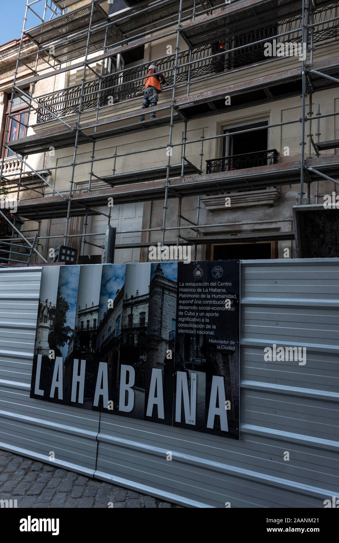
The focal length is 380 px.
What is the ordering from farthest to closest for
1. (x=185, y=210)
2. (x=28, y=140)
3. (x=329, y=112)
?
1. (x=28, y=140)
2. (x=185, y=210)
3. (x=329, y=112)

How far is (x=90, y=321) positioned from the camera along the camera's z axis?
4.71 m

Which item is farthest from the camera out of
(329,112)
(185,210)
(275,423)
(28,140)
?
(28,140)

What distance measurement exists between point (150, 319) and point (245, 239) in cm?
467

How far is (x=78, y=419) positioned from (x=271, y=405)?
7.98 feet

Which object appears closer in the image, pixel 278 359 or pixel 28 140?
pixel 278 359

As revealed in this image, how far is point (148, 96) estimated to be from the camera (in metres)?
10.1

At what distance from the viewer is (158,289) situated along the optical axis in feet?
13.9

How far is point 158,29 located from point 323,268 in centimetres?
939

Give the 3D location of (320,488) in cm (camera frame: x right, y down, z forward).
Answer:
(126, 181, 316)

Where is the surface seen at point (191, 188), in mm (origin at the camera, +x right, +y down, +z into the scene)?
(489, -1881, 8578)

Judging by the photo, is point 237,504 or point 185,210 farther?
point 185,210

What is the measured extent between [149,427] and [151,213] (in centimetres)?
719

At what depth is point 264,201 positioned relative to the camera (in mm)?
8734

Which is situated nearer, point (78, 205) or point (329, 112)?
point (329, 112)

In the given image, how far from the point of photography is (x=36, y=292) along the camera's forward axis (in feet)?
17.3

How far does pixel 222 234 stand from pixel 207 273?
5.59 m

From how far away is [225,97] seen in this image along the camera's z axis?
858 centimetres

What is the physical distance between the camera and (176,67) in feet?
29.9

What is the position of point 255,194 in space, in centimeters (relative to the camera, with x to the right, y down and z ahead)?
(202, -180, 880)

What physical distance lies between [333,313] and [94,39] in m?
13.1

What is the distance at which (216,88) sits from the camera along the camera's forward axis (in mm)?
9922

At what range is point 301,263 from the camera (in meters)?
3.49
